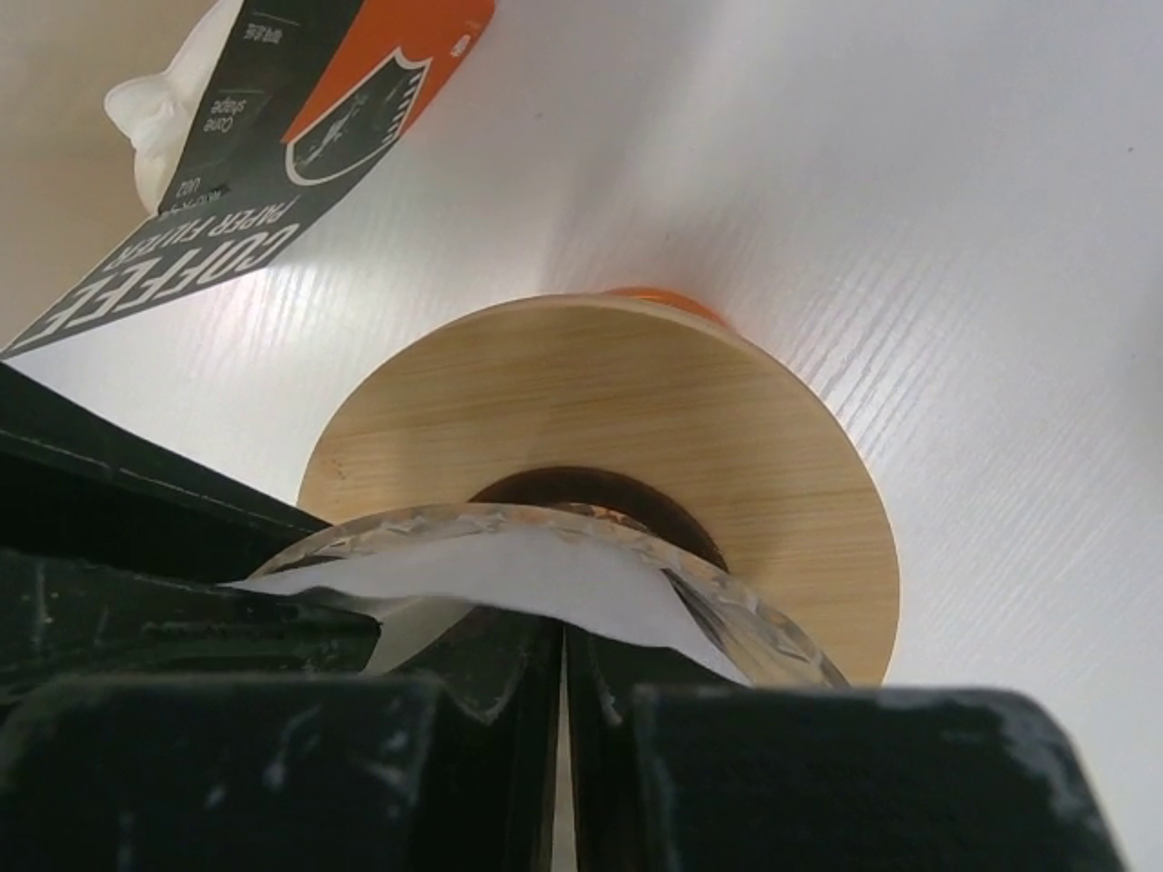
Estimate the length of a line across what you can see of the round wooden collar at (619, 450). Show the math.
Actual size ≈ 9.8 cm
Edges: (372, 374), (891, 534)
Apparent size = √((891 − 372)² + (534 − 374)²) = 543 px
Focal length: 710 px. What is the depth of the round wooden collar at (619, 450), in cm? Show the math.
Depth = focal length × actual size / apparent size = 710 × 9.8 / 543 = 12.8 cm
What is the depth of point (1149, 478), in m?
0.25
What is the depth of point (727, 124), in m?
0.23
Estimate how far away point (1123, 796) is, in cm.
29.6
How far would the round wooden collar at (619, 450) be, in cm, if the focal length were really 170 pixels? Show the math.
Depth = focal length × actual size / apparent size = 170 × 9.8 / 543 = 3.1 cm
